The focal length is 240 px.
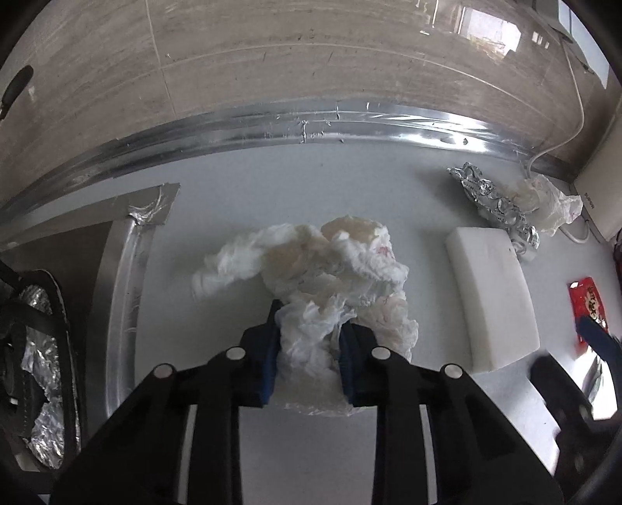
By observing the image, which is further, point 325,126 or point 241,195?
point 325,126

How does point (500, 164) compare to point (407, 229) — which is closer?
point (407, 229)

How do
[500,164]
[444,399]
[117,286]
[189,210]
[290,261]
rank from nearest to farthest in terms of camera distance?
1. [444,399]
2. [290,261]
3. [117,286]
4. [189,210]
5. [500,164]

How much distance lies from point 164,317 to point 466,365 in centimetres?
19.3

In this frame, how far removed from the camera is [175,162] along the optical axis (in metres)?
0.196

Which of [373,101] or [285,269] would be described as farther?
[373,101]

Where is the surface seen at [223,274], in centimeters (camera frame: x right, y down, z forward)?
(-3.6, 0.9, 9.9)

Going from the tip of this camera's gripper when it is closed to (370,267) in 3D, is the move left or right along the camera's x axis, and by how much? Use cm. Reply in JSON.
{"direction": "right", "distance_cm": 2.3}

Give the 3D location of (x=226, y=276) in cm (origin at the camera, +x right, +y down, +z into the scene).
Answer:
(-3.5, 1.0, 10.0)

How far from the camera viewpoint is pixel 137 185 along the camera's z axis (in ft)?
0.589

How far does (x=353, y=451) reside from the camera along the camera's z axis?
93 millimetres

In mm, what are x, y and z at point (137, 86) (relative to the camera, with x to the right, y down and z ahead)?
(-152, -150, 133)

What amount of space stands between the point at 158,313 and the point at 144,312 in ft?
0.039

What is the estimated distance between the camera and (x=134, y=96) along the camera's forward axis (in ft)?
0.462

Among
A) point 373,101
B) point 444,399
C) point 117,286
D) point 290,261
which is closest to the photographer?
point 444,399

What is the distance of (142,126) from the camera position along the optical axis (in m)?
0.173

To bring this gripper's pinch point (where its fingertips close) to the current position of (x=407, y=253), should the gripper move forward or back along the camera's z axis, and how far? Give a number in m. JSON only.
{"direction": "forward", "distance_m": 0.023}

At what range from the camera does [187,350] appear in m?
0.118

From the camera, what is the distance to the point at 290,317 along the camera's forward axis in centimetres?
8.9

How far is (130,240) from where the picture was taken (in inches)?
5.74

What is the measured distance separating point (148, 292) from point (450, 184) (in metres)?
0.265

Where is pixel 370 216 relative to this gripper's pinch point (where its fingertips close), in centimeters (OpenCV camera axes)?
(4.6, -6.1, 3.7)

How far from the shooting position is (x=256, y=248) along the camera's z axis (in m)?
0.101

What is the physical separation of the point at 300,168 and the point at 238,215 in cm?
6.7

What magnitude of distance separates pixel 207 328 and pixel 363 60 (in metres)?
0.236

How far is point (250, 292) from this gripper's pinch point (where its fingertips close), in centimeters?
3.6

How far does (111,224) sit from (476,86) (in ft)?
1.241
